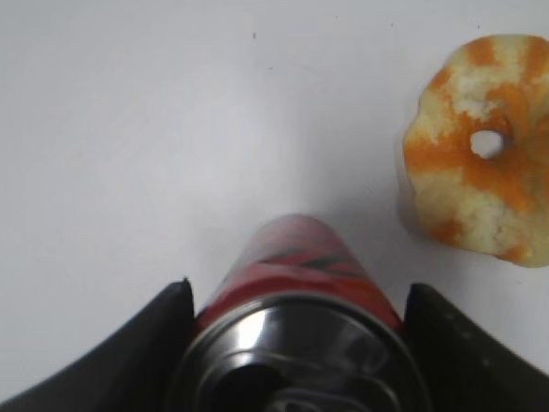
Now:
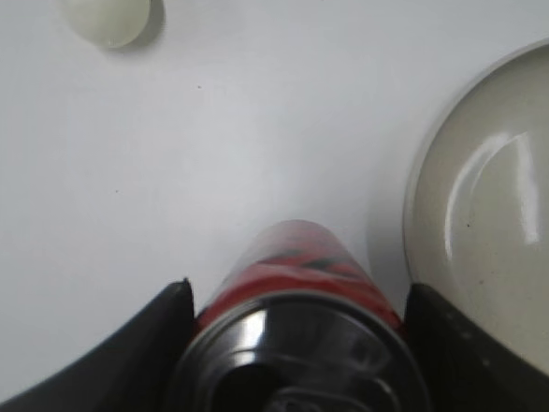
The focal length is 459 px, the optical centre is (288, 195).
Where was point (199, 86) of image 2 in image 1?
out of view
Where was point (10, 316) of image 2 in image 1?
out of view
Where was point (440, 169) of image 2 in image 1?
out of view
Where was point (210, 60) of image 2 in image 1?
out of view
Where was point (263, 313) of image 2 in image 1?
moved
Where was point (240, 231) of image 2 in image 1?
out of view
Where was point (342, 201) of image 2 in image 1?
out of view
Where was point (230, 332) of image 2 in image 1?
moved
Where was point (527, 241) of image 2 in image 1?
out of view
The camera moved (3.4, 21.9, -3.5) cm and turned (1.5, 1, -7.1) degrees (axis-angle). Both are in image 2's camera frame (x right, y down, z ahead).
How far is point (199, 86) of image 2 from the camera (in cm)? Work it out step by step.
In image 1: out of view, so can't triangulate
Estimated depth ≈ 27.0 cm
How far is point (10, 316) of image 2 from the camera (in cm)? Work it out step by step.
In image 1: out of view, so can't triangulate
Estimated depth ≈ 26.9 cm
